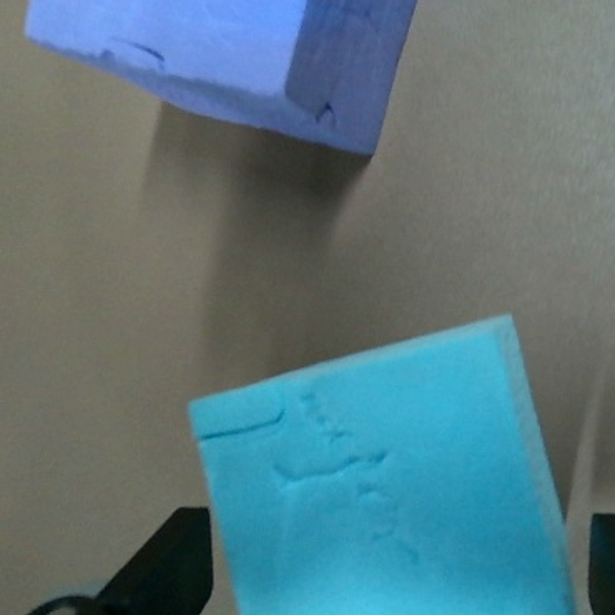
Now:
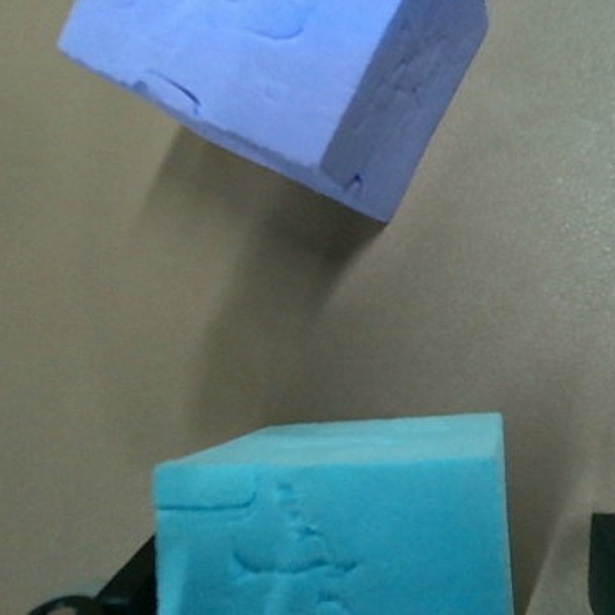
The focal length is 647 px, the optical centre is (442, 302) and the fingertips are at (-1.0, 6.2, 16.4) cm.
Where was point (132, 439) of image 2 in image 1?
[160, 424]
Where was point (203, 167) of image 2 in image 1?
[190, 140]
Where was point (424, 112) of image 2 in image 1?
[384, 36]
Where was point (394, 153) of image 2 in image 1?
[362, 80]
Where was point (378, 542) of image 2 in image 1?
[403, 429]
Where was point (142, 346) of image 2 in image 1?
[165, 320]
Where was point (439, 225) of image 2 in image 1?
[421, 145]
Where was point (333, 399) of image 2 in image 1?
[351, 331]
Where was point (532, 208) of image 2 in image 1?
[507, 112]
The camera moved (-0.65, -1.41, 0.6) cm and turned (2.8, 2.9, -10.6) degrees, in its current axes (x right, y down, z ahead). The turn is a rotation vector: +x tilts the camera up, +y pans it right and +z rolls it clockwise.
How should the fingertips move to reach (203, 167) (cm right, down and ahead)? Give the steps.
Match in image 1: (190, 140)
Lens distortion: small
Corrected for the turn = (190, 140) rotated by (-2.8, -2.9, 10.6) degrees = (187, 123)
Parallax in y = 123 - 167 = -44 px
Pixels from centre = 123 - 302 = -179 px
Depth = (focal length · move down - pixels from centre · move ahead) / parallax = (647 · (-1.41) - (-179) · 0.6) / (-44) = (-912.27 - (-107.4)) / (-44) = -804.87 / (-44) = 18.3 cm
Right of the camera = (x - centre x) · depth / focal length = (203 - 442) · 18.3 / 647 = -6.8 cm
Down from the camera = (y - centre y) · depth / focal length = (167 - 302) · 18.3 / 647 = -3.8 cm
Offset = (right, down, depth) - fingertips = (-6.8, -3.8, 18.3) - (-1.0, 6.2, 16.4) = (-5.8, -10.0, 1.9) cm
Would the fingertips close on that exact spot? no
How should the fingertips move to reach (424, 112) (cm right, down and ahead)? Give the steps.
Match in image 1: (384, 36)
Lens distortion: small
Corrected for the turn = (384, 36) rotated by (-2.8, -2.9, 10.6) degrees = (399, 62)
Parallax in y = 62 - 112 = -50 px
Pixels from centre = 62 - 302 = -240 px
Depth = (focal length · move down - pixels from centre · move ahead) / parallax = (647 · (-1.41) - (-240) · 0.6) / (-50) = (-912.27 - (-144)) / (-50) = -768.27 / (-50) = 15.4 cm
Right of the camera = (x - centre x) · depth / focal length = (424 - 442) · 15.4 / 647 = -0.4 cm
Down from the camera = (y - centre y) · depth / focal length = (112 - 302) · 15.4 / 647 = -4.5 cm
Offset = (right, down, depth) - fingertips = (-0.4, -4.5, 15.4) - (-1.0, 6.2, 16.4) = (0.6, -10.7, -1.0) cm
Would the fingertips close on that exact spot? no
